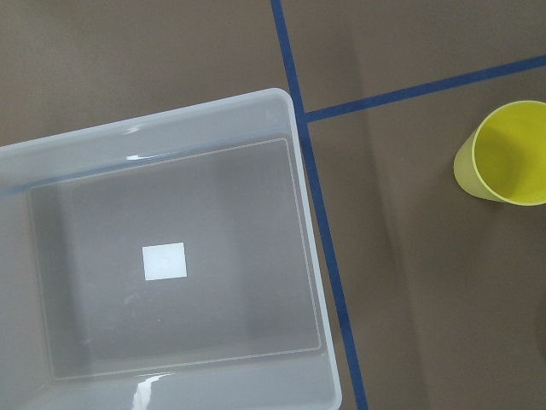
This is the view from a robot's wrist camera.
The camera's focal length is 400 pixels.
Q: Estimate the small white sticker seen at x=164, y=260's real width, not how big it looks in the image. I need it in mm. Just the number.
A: 43
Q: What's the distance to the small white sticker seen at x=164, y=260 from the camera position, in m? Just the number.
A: 0.406
